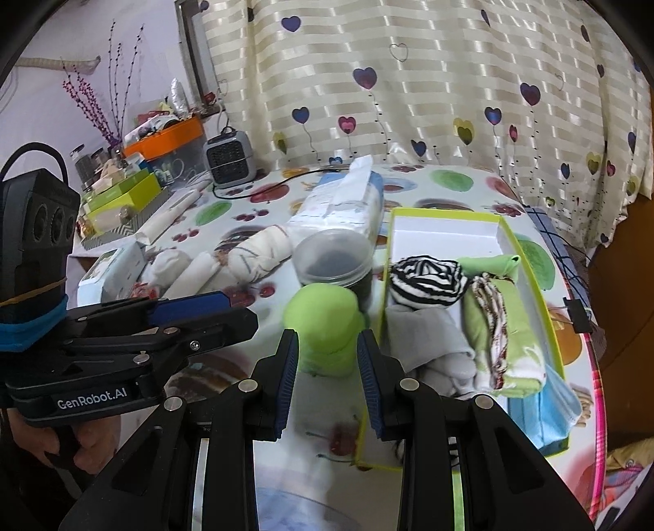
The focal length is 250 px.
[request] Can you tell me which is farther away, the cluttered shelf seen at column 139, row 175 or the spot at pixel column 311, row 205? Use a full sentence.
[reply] In terms of distance to the camera, between the cluttered shelf seen at column 139, row 175 and the spot at pixel column 311, row 205 the larger belongs to the cluttered shelf seen at column 139, row 175.
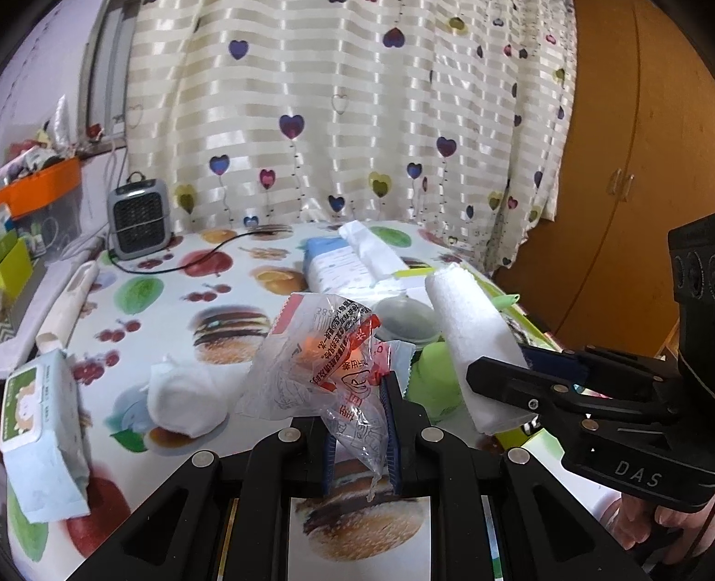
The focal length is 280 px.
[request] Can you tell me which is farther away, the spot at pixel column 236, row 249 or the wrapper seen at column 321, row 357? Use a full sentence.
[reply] In terms of distance to the camera, between the spot at pixel column 236, row 249 and the wrapper seen at column 321, row 357 the larger belongs to the spot at pixel column 236, row 249.
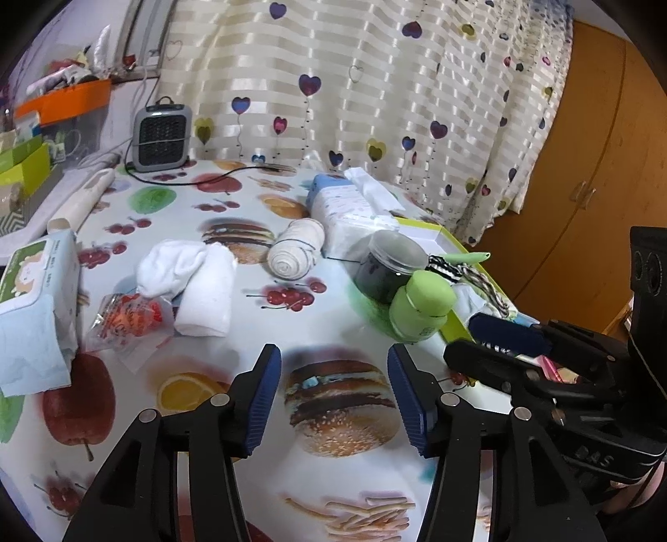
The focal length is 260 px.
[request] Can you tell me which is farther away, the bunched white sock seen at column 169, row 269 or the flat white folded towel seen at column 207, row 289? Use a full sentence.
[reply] In terms of distance to the camera, between the bunched white sock seen at column 169, row 269 and the flat white folded towel seen at column 207, row 289 the larger belongs to the flat white folded towel.
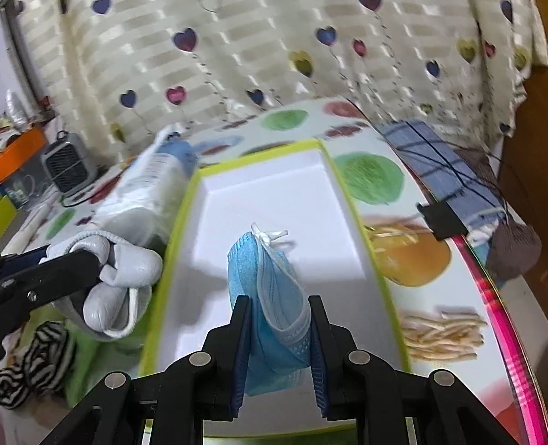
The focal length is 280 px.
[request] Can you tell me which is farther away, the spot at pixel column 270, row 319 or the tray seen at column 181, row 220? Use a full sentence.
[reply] In terms of distance to the camera, between the spot at pixel column 270, row 319 and the tray seen at column 181, row 220 the larger belongs to the tray seen at column 181, row 220.
